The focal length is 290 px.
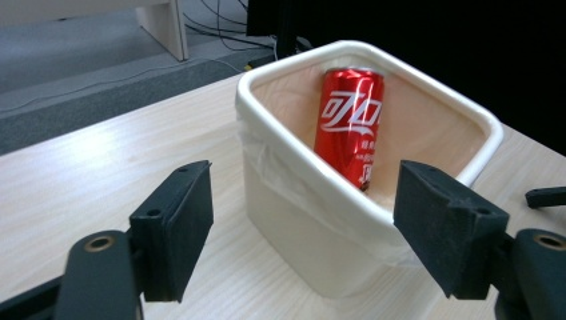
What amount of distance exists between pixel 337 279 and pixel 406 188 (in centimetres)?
16.0

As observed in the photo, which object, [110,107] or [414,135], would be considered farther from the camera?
[110,107]

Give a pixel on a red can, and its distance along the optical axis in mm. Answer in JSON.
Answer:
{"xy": [350, 126], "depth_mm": 247}

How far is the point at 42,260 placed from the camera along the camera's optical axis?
253 millimetres

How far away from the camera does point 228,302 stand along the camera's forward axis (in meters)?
0.248

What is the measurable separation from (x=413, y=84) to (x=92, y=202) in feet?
1.090

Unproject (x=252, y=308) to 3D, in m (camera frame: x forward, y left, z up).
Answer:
(0.247, 0.026, -0.127)

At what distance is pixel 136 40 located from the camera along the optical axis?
1.730m

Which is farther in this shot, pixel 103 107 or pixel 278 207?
pixel 103 107

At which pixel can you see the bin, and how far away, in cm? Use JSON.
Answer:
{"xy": [294, 234], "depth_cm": 23.4}

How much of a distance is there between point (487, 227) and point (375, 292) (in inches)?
9.21

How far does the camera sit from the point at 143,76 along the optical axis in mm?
1501

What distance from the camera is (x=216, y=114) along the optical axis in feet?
1.346

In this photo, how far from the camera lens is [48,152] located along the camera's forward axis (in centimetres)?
33.2

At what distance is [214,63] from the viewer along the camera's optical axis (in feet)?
5.436

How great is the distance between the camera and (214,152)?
0.361 metres

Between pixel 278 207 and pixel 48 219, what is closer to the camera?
pixel 278 207

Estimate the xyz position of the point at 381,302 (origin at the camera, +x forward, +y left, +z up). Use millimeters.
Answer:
(264, -90, -130)

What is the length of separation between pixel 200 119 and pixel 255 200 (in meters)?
0.186
